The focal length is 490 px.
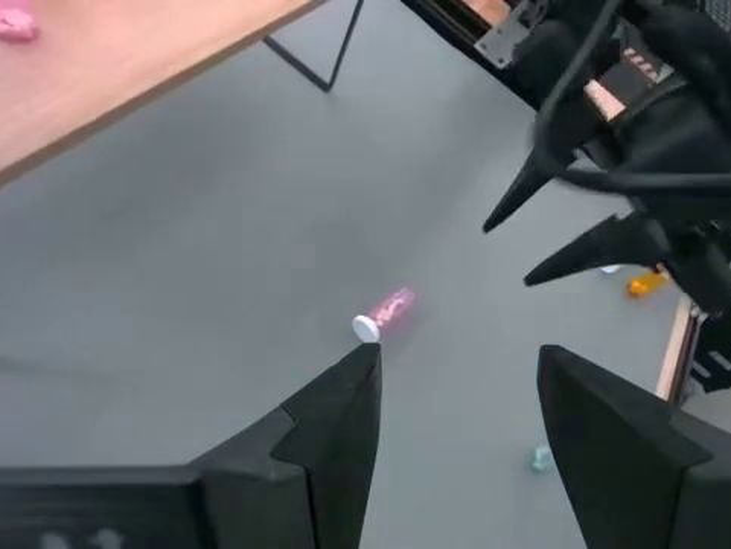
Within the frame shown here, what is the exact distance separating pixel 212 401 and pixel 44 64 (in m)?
0.240

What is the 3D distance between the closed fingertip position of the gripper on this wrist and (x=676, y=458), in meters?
0.054

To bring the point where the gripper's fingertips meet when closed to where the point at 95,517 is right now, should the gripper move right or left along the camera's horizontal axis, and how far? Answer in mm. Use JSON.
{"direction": "left", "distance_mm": 41}

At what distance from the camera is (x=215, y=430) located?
0.376 meters

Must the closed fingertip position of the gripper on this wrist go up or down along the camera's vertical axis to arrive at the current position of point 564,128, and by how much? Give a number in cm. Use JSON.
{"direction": "up", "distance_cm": 9.9}

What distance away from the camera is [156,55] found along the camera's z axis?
0.322 meters

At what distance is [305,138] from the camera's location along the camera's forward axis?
517mm

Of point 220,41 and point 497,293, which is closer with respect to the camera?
point 220,41

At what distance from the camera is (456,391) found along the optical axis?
0.451m

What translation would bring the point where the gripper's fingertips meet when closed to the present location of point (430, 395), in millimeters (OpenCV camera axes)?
(37, 89, 333)

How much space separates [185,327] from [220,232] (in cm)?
9.0

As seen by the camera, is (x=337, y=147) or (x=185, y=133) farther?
(x=337, y=147)

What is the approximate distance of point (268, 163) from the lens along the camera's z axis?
19.33 inches

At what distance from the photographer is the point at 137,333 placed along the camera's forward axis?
0.389 m

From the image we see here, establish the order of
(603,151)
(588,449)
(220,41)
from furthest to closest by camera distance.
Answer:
1. (220,41)
2. (603,151)
3. (588,449)

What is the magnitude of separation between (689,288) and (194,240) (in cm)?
37.2

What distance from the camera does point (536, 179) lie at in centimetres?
27.6

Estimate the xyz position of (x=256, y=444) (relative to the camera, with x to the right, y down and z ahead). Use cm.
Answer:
(-1.4, 2.2, 6.5)

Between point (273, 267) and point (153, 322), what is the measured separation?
105 millimetres

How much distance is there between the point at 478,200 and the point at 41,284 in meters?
0.416

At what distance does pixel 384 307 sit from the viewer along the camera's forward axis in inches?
18.08

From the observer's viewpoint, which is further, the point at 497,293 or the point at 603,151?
the point at 497,293

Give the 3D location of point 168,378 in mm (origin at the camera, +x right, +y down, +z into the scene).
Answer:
(-145, 78, 382)

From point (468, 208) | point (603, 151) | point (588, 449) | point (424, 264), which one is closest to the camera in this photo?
point (588, 449)

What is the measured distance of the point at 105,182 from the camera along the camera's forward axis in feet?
1.417

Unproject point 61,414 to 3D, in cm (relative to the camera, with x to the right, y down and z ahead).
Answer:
(-20.4, 9.4, 35.3)

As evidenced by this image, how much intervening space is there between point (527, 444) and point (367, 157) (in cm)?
33.2
